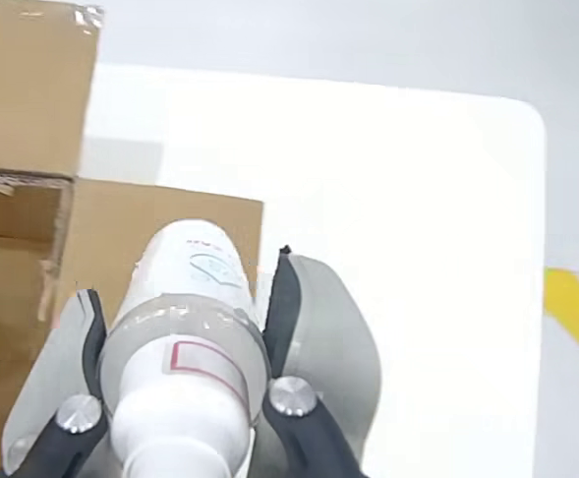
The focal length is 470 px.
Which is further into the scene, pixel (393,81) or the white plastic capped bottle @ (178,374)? Ranking pixel (393,81) and the white plastic capped bottle @ (178,374) by depth, the farther comes out as pixel (393,81).
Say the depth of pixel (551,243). The estimated depth of pixel (551,243) from the camera is 43.9 inches.
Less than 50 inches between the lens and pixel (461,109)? yes
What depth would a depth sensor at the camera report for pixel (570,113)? Pixel (570,113) lies at roughly 49.5 inches from the camera.
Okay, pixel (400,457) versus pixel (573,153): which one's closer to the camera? In this photo, of pixel (400,457) and pixel (573,153), the one closer to the camera is pixel (400,457).
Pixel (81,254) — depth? Pixel (81,254) lies at roughly 10.7 inches from the camera.
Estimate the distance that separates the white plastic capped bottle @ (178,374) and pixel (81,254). A straight line from the white plastic capped bottle @ (178,374) to pixel (81,254) would be 8.5 inches long.
